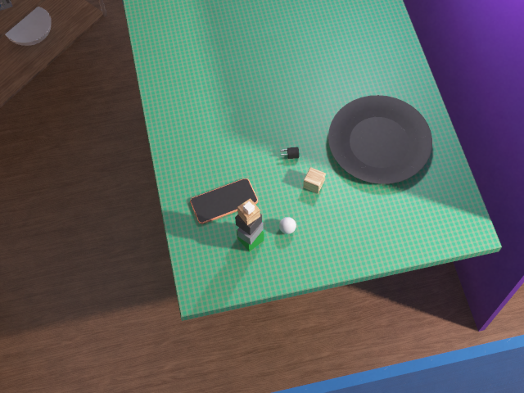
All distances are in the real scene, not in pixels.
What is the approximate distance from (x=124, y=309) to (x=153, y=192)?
17.00 inches

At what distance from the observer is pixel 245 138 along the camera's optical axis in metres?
1.93

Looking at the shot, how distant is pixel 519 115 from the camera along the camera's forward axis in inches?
72.11

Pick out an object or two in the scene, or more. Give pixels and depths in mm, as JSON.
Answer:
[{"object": "block", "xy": [313, 180], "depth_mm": 1828}]

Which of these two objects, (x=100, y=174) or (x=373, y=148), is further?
(x=100, y=174)

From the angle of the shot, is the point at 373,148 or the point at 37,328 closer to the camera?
the point at 373,148

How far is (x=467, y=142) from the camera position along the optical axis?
219.7cm

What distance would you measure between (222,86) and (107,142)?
0.91 metres

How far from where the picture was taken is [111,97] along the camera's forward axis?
112.87 inches

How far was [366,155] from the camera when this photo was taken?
189.8 cm

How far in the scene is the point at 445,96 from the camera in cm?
229.7

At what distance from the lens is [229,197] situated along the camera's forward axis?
6.055 ft

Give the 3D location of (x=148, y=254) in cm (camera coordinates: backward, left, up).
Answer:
(-257.6, 38.3, -19.5)

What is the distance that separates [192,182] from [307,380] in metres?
0.85

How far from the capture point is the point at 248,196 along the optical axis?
1846mm

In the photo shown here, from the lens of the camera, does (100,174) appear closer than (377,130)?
No

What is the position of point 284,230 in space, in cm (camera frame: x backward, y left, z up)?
(-178.2, -5.3, -7.9)

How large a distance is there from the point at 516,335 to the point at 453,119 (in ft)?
2.39
